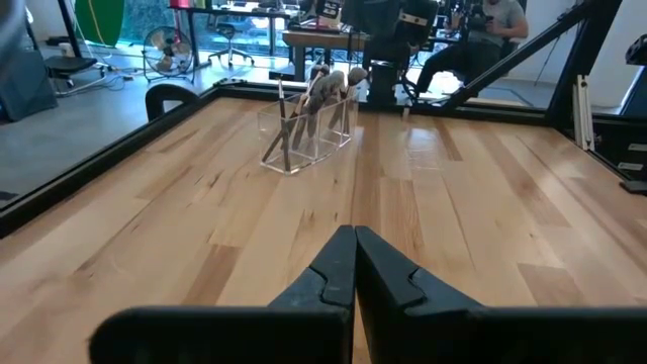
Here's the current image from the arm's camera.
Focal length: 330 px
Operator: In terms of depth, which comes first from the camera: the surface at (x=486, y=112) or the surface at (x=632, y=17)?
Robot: the surface at (x=486, y=112)
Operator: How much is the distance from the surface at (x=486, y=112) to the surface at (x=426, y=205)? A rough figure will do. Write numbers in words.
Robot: sixteen inches
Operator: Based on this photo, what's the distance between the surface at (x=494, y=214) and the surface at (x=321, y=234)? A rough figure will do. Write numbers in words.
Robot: eight inches
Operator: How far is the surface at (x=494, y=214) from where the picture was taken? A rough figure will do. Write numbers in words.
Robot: fifteen inches
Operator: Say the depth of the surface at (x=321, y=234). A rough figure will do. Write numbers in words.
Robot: fourteen inches
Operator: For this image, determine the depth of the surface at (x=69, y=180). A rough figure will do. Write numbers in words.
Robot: fifteen inches
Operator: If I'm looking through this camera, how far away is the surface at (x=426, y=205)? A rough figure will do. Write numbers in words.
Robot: sixteen inches
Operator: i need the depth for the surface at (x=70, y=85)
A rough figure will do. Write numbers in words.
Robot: one hundred thirty-five inches
